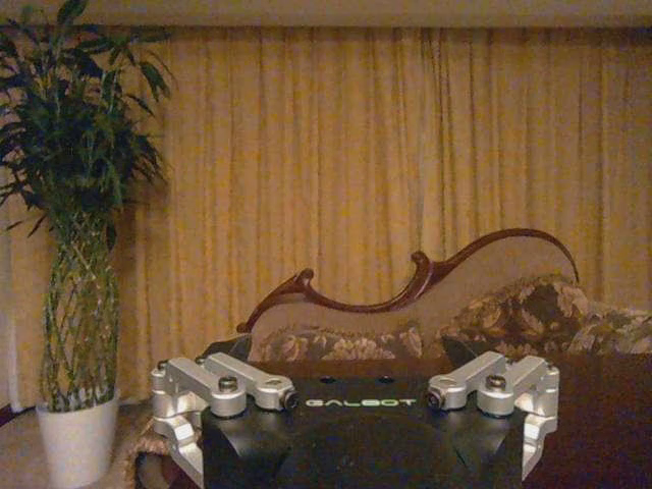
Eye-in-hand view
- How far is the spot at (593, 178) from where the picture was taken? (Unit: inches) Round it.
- It's 100 inches away.
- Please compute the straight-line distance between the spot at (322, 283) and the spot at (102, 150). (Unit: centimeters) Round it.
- About 138 centimeters.
